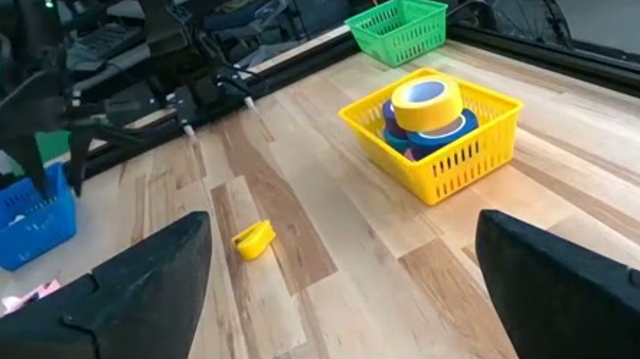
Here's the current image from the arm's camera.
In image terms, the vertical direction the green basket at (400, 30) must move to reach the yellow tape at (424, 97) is down.
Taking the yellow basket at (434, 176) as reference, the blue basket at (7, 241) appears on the left side in the photo.
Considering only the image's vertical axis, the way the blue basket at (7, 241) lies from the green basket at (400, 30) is down.
